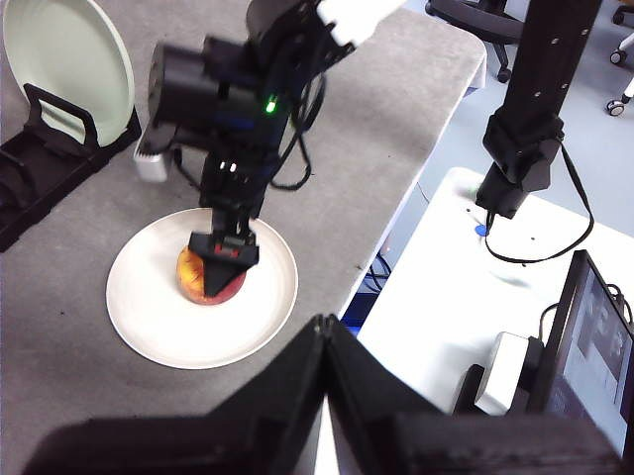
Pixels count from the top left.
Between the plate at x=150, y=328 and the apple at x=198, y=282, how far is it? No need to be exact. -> roughly 71 mm
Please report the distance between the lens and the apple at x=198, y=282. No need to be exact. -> roughly 470 mm
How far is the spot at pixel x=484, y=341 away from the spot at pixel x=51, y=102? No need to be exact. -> roughly 604 mm
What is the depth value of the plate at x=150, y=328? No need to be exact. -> roughly 475 mm
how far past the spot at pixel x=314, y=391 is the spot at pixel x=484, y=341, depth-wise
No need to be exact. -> roughly 432 mm
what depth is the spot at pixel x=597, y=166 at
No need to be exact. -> roughly 1928 mm
